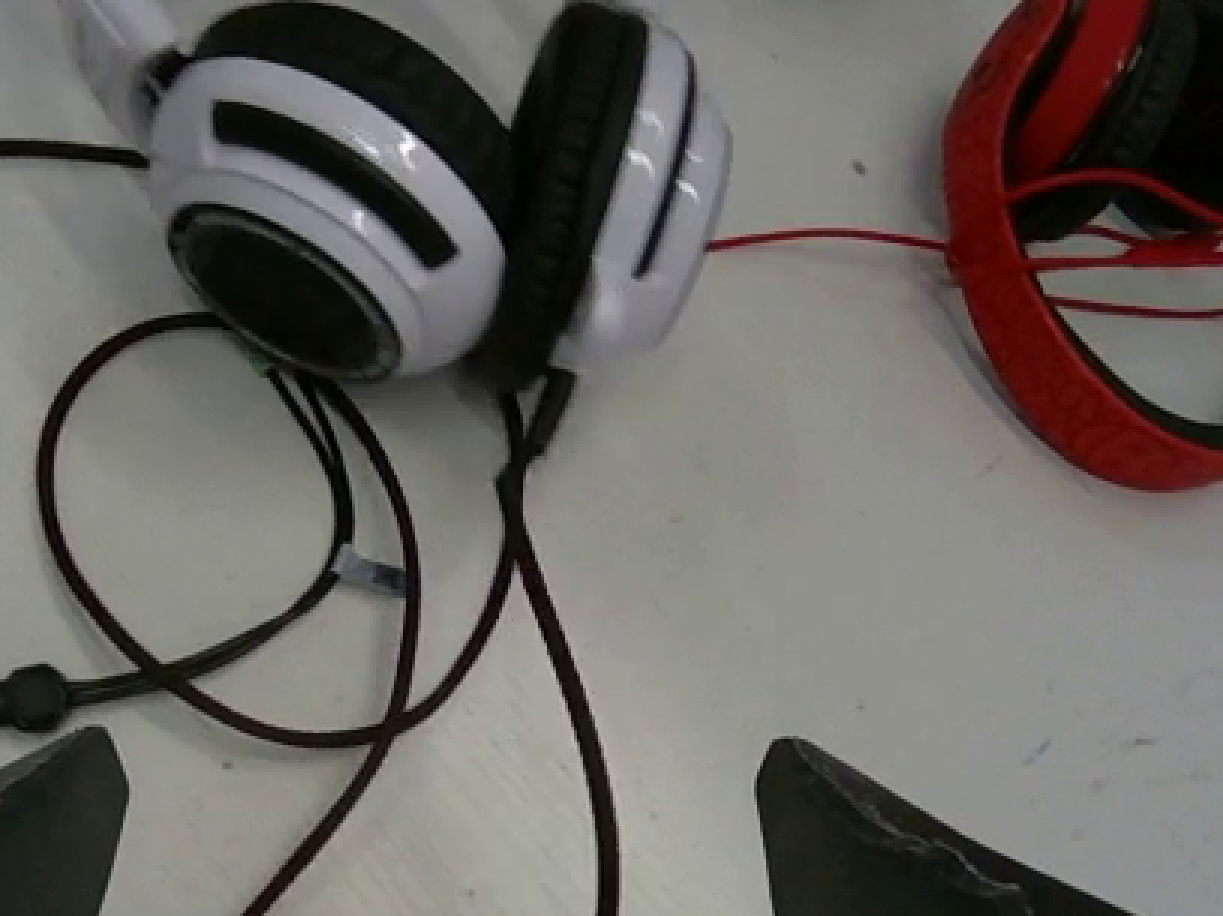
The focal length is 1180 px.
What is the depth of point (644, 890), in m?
0.326
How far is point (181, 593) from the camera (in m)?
0.317
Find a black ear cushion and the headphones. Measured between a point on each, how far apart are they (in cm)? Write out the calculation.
Black ear cushion: pixel (323, 40), depth ≈ 25.5 cm
Headphones: pixel (350, 205), depth ≈ 26.3 cm
Difference across the image ≈ 3.4 cm
Depth difference = 26.3 - 25.5 = 0.8 cm
Total distance = √(difference across the image² + depth difference²) = √(3.4² + 0.8²) = 3.5 cm
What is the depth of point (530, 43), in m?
0.419
